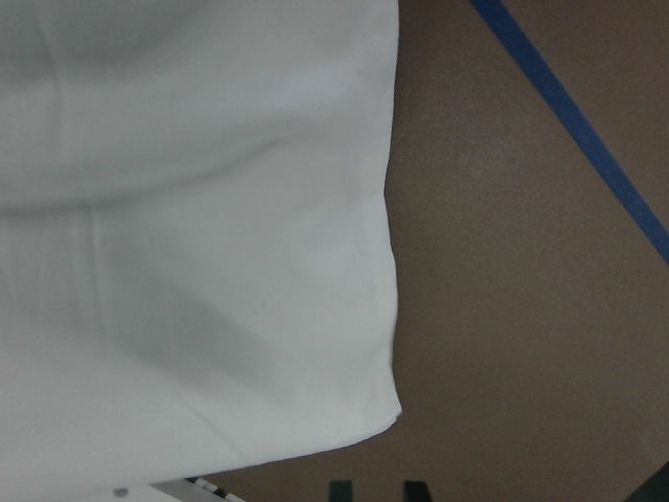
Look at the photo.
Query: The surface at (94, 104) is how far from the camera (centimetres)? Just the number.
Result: 18.4
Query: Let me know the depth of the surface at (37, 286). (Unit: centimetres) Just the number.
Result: 20.3
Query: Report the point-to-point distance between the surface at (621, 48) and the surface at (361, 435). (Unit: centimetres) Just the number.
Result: 22.8
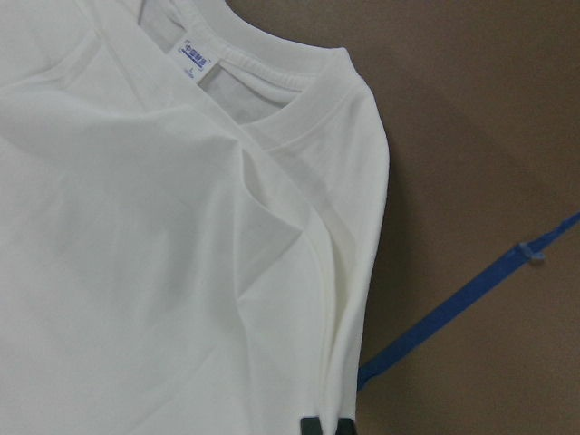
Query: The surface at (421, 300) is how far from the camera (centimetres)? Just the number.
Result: 23.6
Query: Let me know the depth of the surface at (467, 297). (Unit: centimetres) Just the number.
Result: 23.0
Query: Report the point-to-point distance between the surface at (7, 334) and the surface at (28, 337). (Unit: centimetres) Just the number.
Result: 1.9
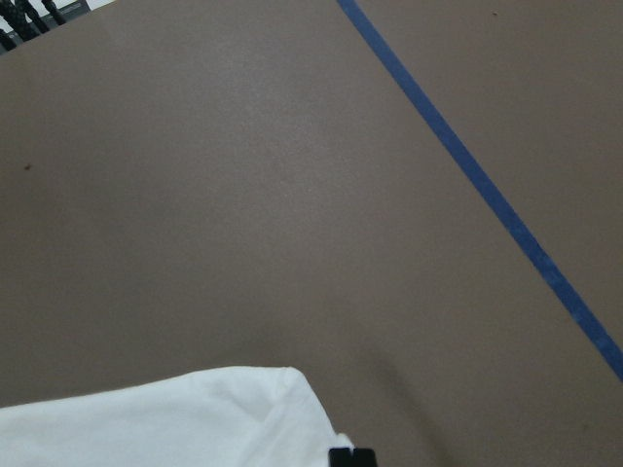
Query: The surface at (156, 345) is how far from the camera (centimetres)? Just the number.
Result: 22.7
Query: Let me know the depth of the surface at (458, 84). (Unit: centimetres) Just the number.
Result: 27.0
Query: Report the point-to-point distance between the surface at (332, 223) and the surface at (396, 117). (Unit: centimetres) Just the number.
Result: 7.6
